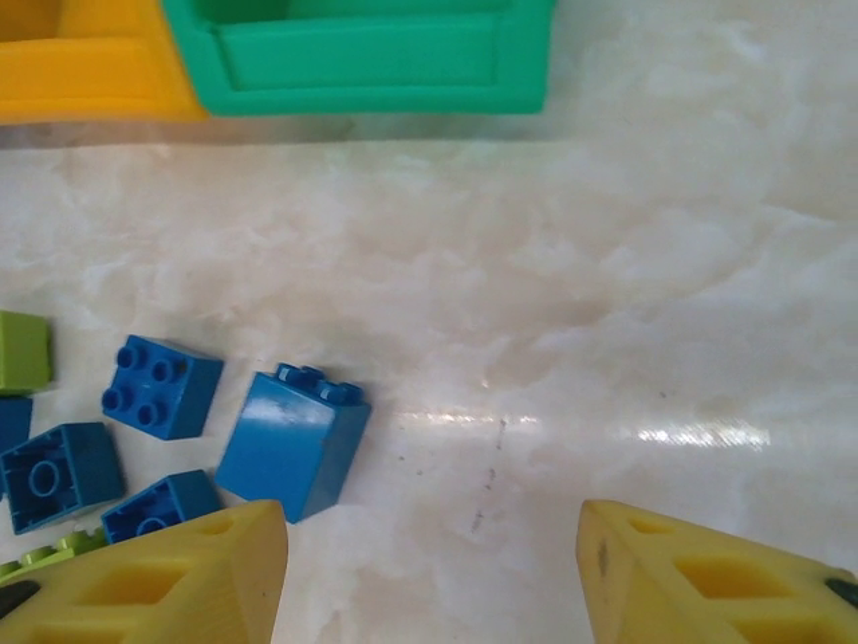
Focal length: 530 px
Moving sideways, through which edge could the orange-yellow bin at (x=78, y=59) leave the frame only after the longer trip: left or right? right
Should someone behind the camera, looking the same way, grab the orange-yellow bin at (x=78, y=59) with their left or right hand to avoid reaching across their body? left
